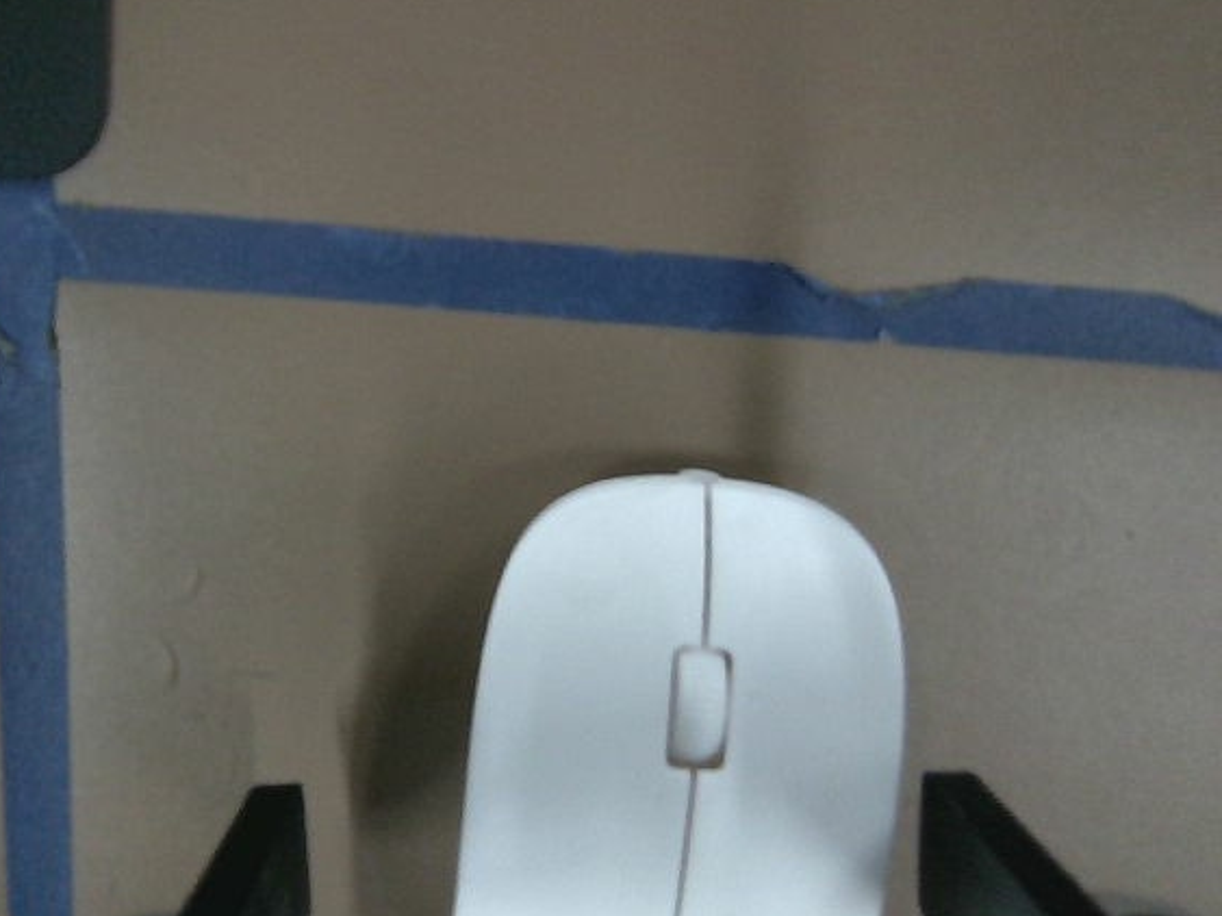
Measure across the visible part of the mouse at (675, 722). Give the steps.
True span ≈ 5.4 cm
Opposite edges: (475, 703), (901, 744)
Span in pixels = √((901 − 475)² + (744 − 703)²) = 428 px
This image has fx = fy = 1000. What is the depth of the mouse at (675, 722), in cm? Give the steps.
Distance = focal length × true span ÷ span in pixels = 1000 × 5.4 ÷ 428 = 12.6 cm
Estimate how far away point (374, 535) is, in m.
0.142
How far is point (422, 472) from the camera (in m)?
0.139
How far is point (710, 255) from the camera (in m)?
0.133
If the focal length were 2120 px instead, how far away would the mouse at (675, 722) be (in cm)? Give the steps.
Distance = focal length × true span ÷ span in pixels = 2120 × 5.4 ÷ 428 = 26.7 cm
